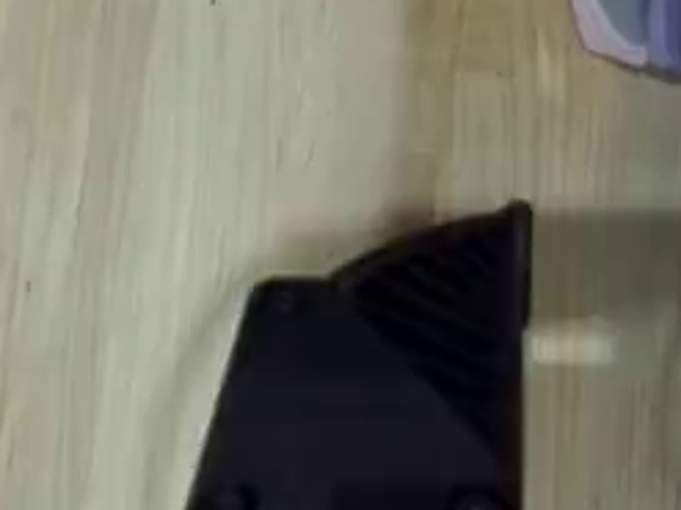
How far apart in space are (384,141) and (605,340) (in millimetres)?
86

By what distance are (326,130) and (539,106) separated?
0.063 meters

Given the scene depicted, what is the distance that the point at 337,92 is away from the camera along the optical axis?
302mm

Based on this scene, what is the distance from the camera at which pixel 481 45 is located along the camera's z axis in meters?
0.293

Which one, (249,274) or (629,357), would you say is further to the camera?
(249,274)

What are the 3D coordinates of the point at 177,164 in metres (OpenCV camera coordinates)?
(-0.047, -0.027, 0.312)

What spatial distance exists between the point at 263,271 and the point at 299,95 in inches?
2.09

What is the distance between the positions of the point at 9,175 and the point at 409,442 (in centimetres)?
22.3

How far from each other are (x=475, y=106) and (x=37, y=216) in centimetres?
13.4

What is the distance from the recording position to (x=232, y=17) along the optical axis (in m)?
0.311

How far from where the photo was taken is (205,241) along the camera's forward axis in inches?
12.13

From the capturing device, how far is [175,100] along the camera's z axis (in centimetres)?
31.3

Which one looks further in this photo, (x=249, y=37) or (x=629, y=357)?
(x=249, y=37)

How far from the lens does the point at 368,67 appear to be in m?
0.300

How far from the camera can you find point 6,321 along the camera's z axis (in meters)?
0.320

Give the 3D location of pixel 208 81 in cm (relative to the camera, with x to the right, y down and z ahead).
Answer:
(-3.9, -5.2, 31.1)

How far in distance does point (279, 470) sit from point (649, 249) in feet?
0.574

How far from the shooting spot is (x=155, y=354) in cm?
30.9

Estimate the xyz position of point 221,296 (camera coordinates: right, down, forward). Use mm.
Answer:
(-33, 12, 306)

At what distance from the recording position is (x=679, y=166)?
0.277 m
